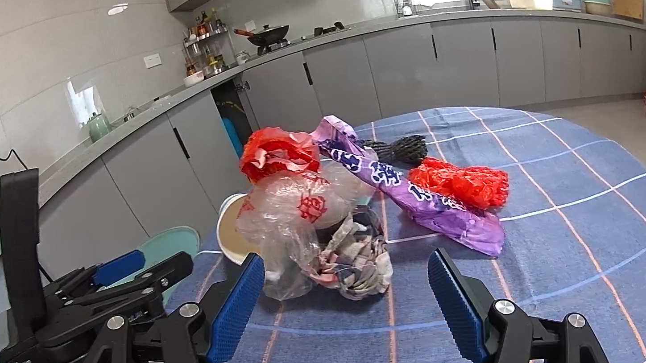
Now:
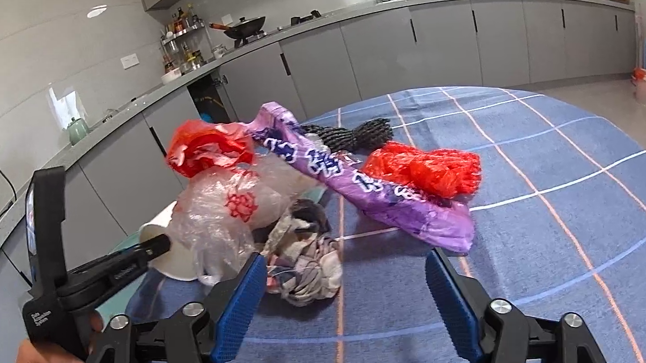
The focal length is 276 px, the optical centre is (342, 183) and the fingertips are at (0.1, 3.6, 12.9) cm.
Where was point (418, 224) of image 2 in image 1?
[459, 230]
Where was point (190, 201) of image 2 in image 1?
[263, 201]
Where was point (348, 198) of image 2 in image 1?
[402, 205]
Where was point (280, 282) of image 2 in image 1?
[341, 278]
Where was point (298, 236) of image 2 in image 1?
[356, 238]
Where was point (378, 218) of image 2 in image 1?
[426, 224]
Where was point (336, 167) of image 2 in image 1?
[394, 178]
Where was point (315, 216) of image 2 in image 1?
[370, 220]
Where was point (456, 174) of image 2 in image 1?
[491, 189]
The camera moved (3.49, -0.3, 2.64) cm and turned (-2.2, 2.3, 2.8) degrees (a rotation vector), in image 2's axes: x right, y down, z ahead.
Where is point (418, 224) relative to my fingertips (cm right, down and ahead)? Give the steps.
Same point in image 1: (459, 230)
Lens distortion: too large to triangulate
Depth ≈ 18.4 cm
Right of the camera ≈ 5.3 cm
Down from the camera ≈ 2.9 cm
Offset = (right, down, depth) - fingertips = (5.3, 2.9, 18.4) - (0.1, 3.6, 12.9) = (5.2, -0.7, 5.5) cm
If I closed now, would that point be between the fingertips? no
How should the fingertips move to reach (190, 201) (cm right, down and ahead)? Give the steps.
Same point in image 1: (263, 201)
Lens distortion: too large to triangulate
Depth ≈ 15.5 cm
Right of the camera ≈ -9.6 cm
Down from the camera ≈ 1.2 cm
Offset = (right, down, depth) - fingertips = (-9.6, 1.2, 15.5) - (0.1, 3.6, 12.9) = (-9.7, -2.4, 2.6) cm
If I closed now, would that point be between the fingertips? no
